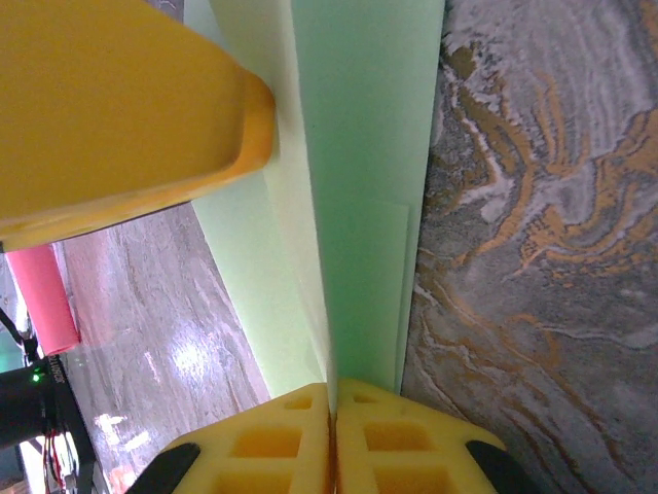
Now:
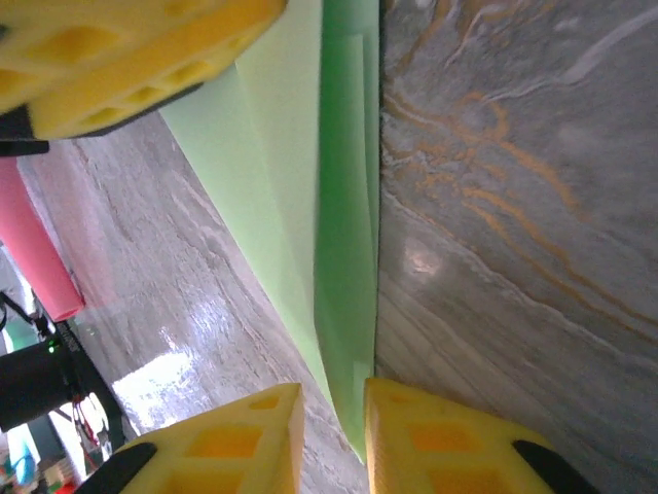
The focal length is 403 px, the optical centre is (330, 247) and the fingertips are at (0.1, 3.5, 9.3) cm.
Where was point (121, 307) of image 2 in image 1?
[119, 359]
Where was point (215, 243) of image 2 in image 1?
[231, 342]
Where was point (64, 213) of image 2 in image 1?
[78, 250]
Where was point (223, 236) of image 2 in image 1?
[241, 339]
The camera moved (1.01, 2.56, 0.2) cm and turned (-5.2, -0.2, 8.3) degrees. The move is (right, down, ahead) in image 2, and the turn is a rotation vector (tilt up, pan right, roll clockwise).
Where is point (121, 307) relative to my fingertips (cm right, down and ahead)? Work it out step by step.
Match in image 1: (119, 359)
Lens distortion: small
Corrected for the turn = (119, 359) rotated by (5.2, 0.2, -8.3) degrees = (141, 349)
Parallax in y = 349 - 307 = 42 px
Pixels from centre = 349 - 247 = 102 px
Depth = (focal length · move down - pixels from centre · move ahead) / parallax = (403 · 2.56 - 102 · 0.2) / 42 = (1031.68 - 20.4) / 42 = 1011.28 / 42 = 24.1 cm
Right of the camera = (x - centre x) · depth / focal length = (121 - 330) · 24.1 / 403 = -12.5 cm
Down from the camera = (y - centre y) · depth / focal length = (307 - 247) · 24.1 / 403 = 3.6 cm
From the fingertips = (right, down, depth) - fingertips = (-12.5, 3.6, 24.1) - (0.1, 3.5, 9.3) = (-12.6, 0.1, 14.8) cm
Would the fingertips close on that exact spot? no
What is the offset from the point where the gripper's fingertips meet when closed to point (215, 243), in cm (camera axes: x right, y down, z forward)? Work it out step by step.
Match in image 1: (231, 342)
Lens distortion: small
Corrected for the turn = (231, 342) rotated by (5.2, 0.2, -8.3) degrees = (246, 317)
Parallax in y = 317 - 243 = 74 px
Pixels from centre = 317 - 247 = 70 px
Depth = (focal length · move down - pixels from centre · move ahead) / parallax = (403 · 2.56 - 70 · 0.2) / 74 = (1031.68 - 14) / 74 = 1017.68 / 74 = 13.8 cm
Right of the camera = (x - centre x) · depth / focal length = (215 - 330) · 13.8 / 403 = -3.9 cm
Down from the camera = (y - centre y) · depth / focal length = (243 - 247) · 13.8 / 403 = -0.1 cm
From the fingertips = (right, down, depth) - fingertips = (-3.9, -0.1, 13.8) - (0.1, 3.5, 9.3) = (-4.0, -3.6, 4.5) cm
Would the fingertips close on that exact spot? no
